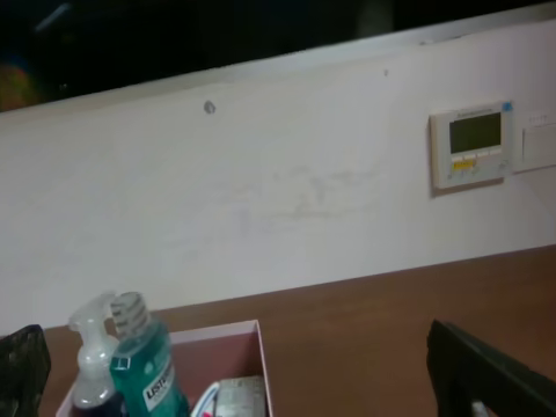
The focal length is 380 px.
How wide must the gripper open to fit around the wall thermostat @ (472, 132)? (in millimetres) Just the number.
130
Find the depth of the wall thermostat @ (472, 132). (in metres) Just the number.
0.584
